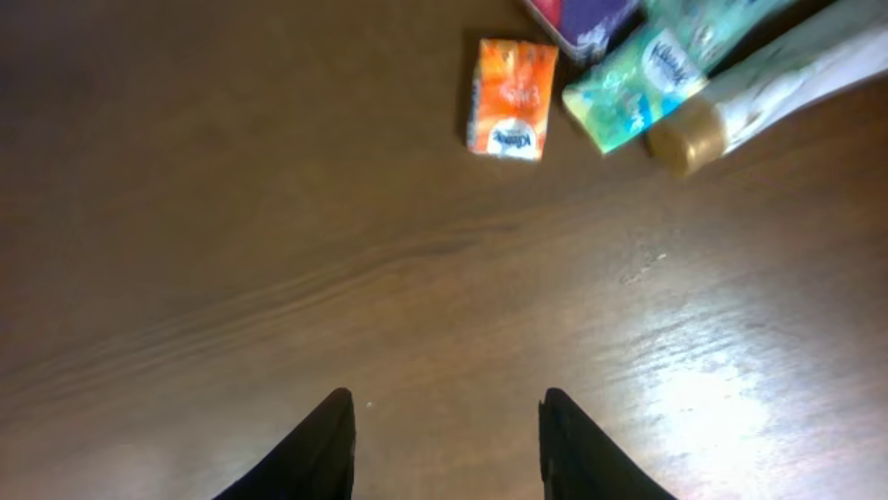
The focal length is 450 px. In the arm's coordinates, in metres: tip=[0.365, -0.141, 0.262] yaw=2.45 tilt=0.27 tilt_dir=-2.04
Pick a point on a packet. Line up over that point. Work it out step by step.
Packet: pixel (633, 89)
Going straight down, the gripper lands at: (462, 236)
Gap right in the image: about 0.112 m
Gap up in the image: about 0.105 m
Image right, in the arm's axes = (cos(yaw), sin(yaw)) = (cos(2.45), sin(2.45)) = (-0.770, 0.638)
Image up, in the arm's axes = (-sin(yaw), cos(yaw)) = (-0.638, -0.770)
Move = gap right * image right + gap up * image up = 0.112 * (-0.770, 0.638) + 0.105 * (-0.638, -0.770) = (-0.153, -0.009) m
New position = tip + move = (0.365, -0.141) + (-0.153, -0.009) = (0.212, -0.150) m
Length of the move = sqrt((-0.153)^2 + (-0.009)^2) = 0.153 m
Already lined up (within 0.02 m)? 0.153 >= 0.02, so no
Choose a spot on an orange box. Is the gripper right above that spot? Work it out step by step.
Orange box: pixel (516, 63)
Going straight down, the gripper lands at: (462, 236)
Gap right in the image: about 0.037 m
Gap up in the image: about 0.125 m
Image right, in the arm's axes = (cos(yaw), sin(yaw)) = (cos(2.45), sin(2.45)) = (-0.770, 0.638)
Image up, in the arm's axes = (-sin(yaw), cos(yaw)) = (-0.638, -0.770)
Move = gap right * image right + gap up * image up = 0.037 * (-0.770, 0.638) + 0.125 * (-0.638, -0.770) = (-0.108, -0.073) m
New position = tip + move = (0.365, -0.141) + (-0.108, -0.073) = (0.257, -0.214) m
Length of the move = sqrt((-0.108)^2 + (-0.073)^2) = 0.130 m
Lined up (within 0.02 m)? 0.130 >= 0.02, so no
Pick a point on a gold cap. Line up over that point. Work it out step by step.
Gold cap: pixel (686, 139)
Going straight down, the gripper lands at: (462, 236)
Gap right in the image: about 0.145 m
Gap up in the image: about 0.072 m
Image right, in the arm's axes = (cos(yaw), sin(yaw)) = (cos(2.45), sin(2.45)) = (-0.770, 0.638)
Image up, in the arm's axes = (-sin(yaw), cos(yaw)) = (-0.638, -0.770)
Move = gap right * image right + gap up * image up = 0.145 * (-0.770, 0.638) + 0.072 * (-0.638, -0.770) = (-0.158, 0.037) m
New position = tip + move = (0.365, -0.141) + (-0.158, 0.037) = (0.207, -0.104) m
Length of the move = sqrt((-0.158)^2 + 0.037^2) = 0.162 m
Already lined up (within 0.02 m)? 0.162 >= 0.02, so no
